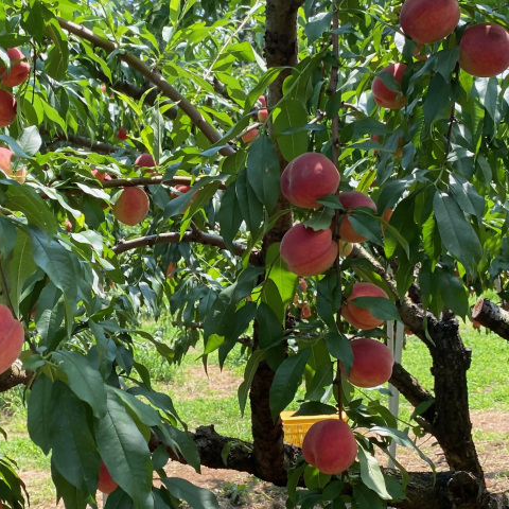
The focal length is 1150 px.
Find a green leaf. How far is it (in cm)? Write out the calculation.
Location: (287, 381)
Edge pixels: (271, 416), (304, 348)
Size in pixels = √((304 − 271)² + (416 − 348)²) = 76 px
Real size ≈ 9.9 cm
Depth = focal length × real size / size in pixels = 1150 × 9.9 / 76 = 149.8 cm
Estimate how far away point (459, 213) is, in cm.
145.2
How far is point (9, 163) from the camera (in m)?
1.407
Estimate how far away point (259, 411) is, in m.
2.113
